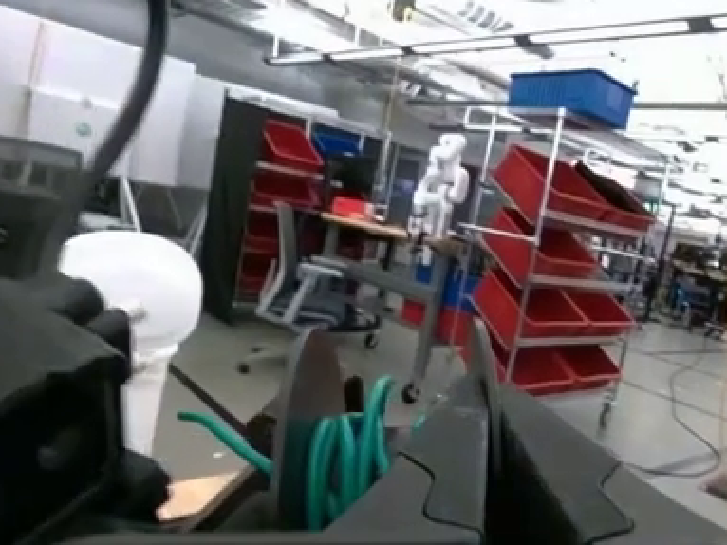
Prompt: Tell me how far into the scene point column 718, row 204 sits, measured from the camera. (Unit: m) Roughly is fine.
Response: 5.0

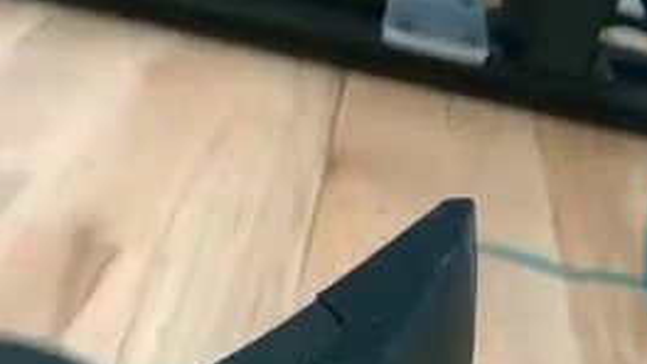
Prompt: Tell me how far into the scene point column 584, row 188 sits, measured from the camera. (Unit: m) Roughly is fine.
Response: 0.3

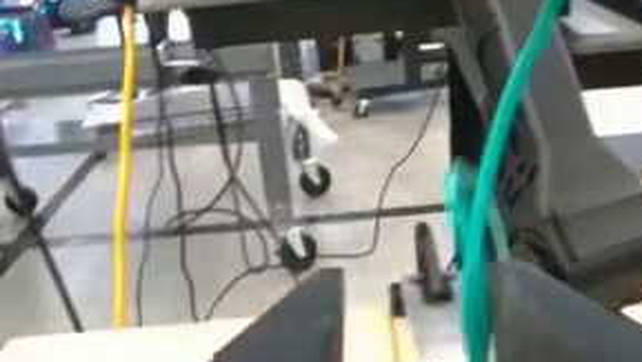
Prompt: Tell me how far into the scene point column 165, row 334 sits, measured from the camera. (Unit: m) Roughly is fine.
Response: 0.6

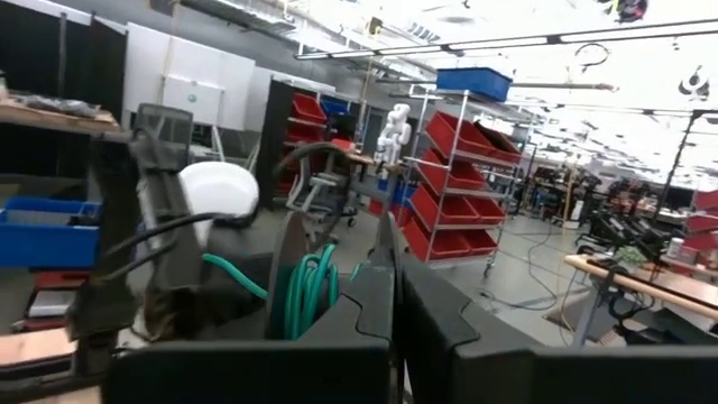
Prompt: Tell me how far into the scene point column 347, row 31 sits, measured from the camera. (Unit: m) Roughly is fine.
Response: 5.1

